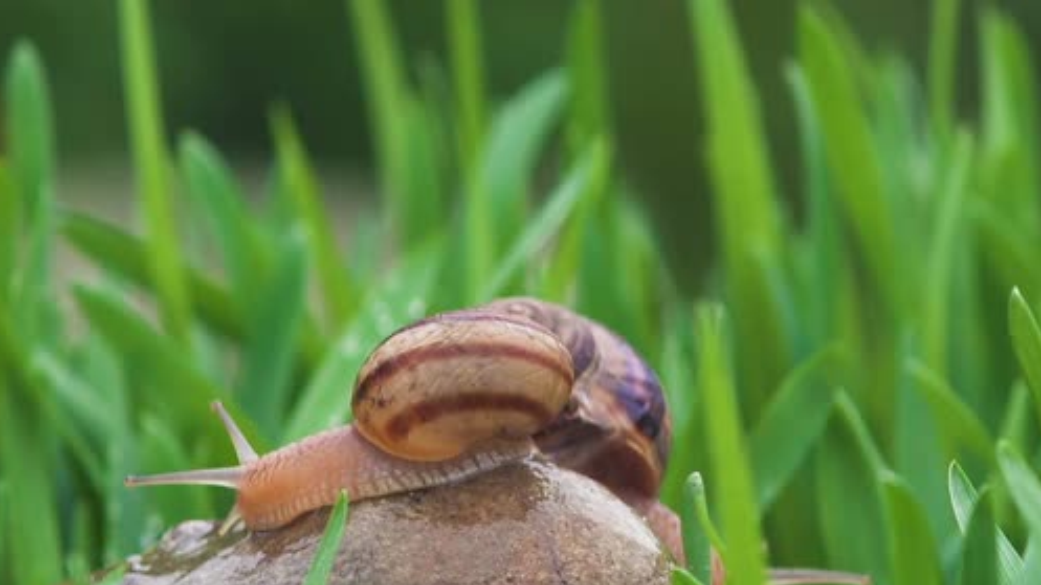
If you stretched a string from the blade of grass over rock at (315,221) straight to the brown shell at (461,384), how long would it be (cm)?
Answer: Estimated: 22.7 cm.
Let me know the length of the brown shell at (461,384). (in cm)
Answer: I'd put the brown shell at (461,384) at 2.9 cm.
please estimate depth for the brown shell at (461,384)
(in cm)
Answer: That's 36.7 cm.
